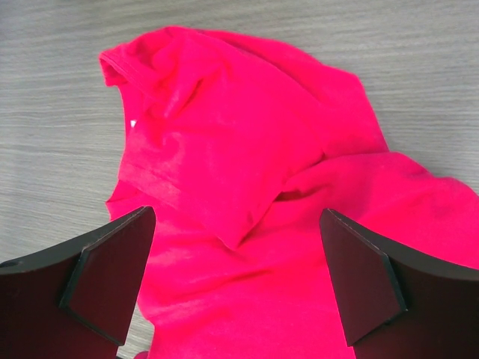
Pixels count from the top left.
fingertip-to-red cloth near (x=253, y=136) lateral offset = right: 0.5 inches
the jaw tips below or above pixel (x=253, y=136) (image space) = below
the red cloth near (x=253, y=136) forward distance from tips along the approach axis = 4.4 inches
